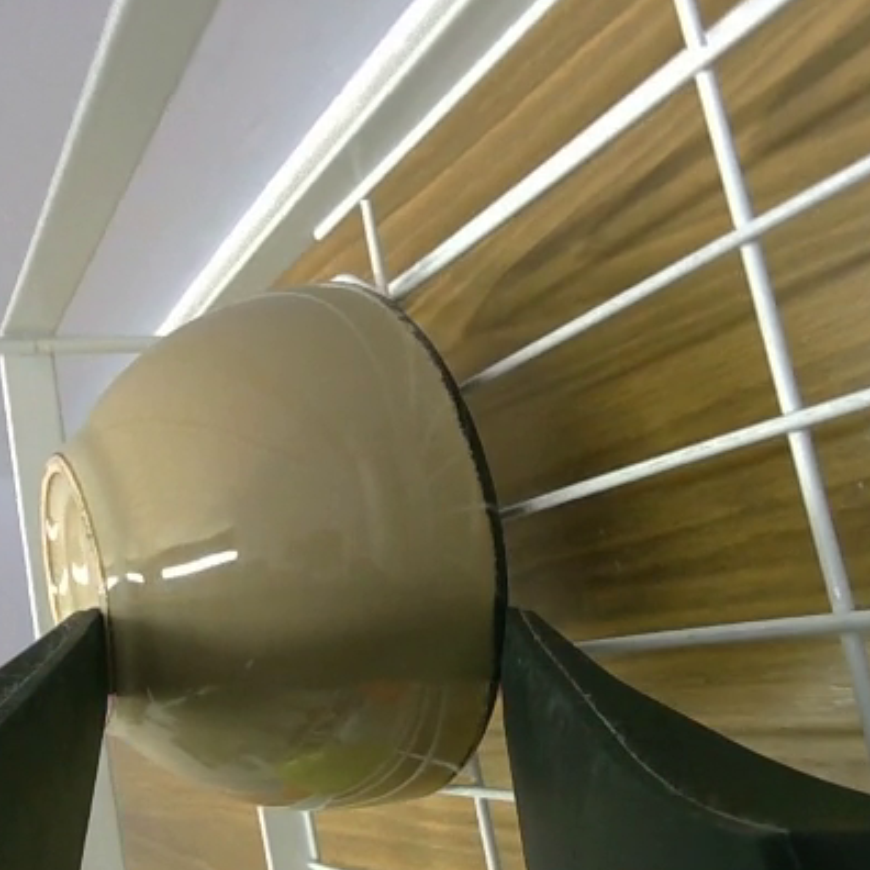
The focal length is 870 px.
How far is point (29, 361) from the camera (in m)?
0.237
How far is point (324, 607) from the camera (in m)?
0.134
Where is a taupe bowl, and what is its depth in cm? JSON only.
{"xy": [271, 506], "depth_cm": 13.5}
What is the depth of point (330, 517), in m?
0.135
